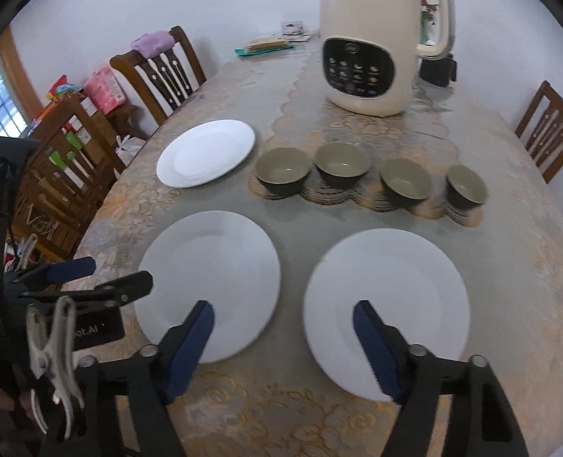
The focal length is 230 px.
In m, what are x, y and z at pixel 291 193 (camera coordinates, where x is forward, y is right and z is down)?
(0.252, 0.011, -0.038)

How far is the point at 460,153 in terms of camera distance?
0.28 m

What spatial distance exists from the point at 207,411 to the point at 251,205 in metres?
0.21

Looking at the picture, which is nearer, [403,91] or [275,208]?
[275,208]

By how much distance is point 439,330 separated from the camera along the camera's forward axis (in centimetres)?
15.7

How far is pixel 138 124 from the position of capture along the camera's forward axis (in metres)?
1.41

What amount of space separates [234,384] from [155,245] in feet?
0.55

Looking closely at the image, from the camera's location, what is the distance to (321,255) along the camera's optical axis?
0.21 m

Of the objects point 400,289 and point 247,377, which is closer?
point 247,377

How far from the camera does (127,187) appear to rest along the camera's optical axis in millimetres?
311

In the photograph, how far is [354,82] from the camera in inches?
11.27

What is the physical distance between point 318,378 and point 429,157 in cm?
30.9

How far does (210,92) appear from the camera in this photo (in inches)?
18.54

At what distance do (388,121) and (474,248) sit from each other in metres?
0.24

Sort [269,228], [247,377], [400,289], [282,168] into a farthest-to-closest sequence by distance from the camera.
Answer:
[282,168] → [269,228] → [400,289] → [247,377]

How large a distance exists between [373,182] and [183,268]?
229mm

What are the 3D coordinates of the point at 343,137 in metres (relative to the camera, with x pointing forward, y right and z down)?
(0.310, 0.087, -0.131)

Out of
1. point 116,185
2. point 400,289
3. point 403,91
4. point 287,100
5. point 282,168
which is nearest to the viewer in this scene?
point 400,289

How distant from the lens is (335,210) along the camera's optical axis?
238 millimetres

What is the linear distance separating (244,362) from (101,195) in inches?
60.92

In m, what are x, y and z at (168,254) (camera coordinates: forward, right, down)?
(0.228, -0.120, 0.026)

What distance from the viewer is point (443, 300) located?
17.1 cm

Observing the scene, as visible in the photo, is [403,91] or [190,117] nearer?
[403,91]
